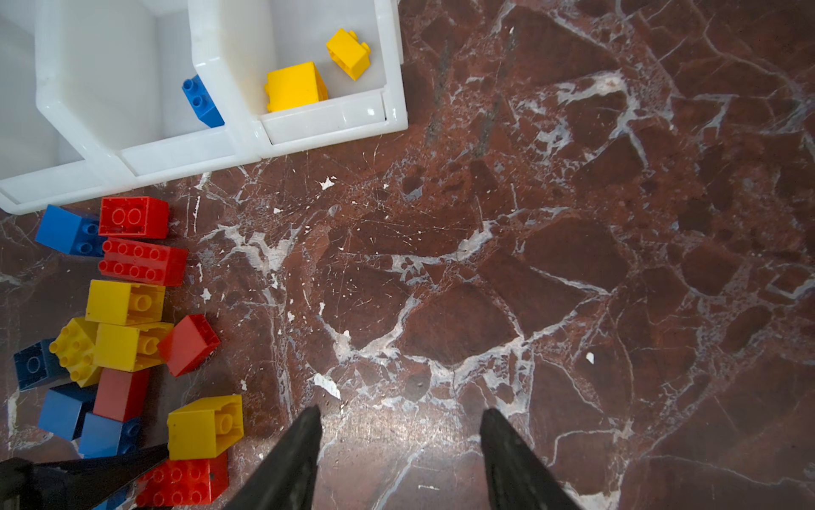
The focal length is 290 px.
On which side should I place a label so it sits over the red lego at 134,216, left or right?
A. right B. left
B.
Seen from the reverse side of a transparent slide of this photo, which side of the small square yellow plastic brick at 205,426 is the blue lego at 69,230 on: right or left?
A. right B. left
A.
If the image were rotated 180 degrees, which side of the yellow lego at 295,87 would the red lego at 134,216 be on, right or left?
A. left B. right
B.
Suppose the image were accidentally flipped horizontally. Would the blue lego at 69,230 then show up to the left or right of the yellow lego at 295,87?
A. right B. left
A.
